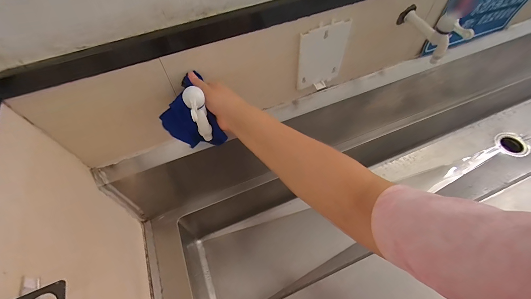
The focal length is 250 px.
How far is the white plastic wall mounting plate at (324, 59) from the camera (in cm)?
55.7
